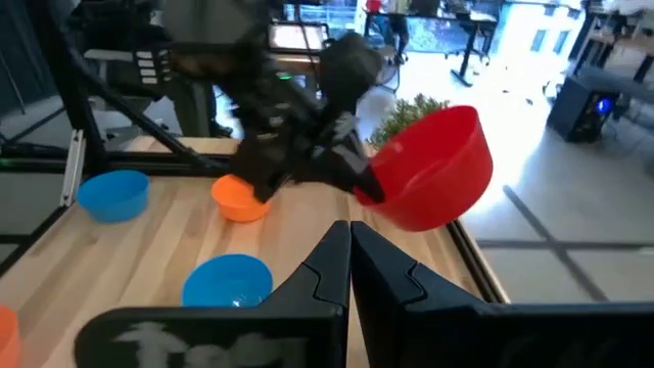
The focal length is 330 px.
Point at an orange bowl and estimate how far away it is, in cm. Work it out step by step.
Location: (241, 208)
Edges: (215, 181), (257, 218)
Size in pixels = sqrt((257 - 215)^2 + (218 - 181)^2) = 56 px
Real size ≈ 11.0 cm
Distance from the camera = focal length * real size / size in pixels = 330 * 11.0 / 56 = 64.8 cm
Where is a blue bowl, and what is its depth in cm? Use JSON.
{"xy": [112, 195], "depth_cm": 62.9}
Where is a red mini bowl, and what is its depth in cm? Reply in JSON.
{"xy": [455, 174], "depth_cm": 21.7}
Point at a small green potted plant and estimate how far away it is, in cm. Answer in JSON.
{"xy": [410, 111], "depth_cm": 58.7}
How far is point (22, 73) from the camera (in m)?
2.91
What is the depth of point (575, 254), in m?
1.79
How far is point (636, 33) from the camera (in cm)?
288.6
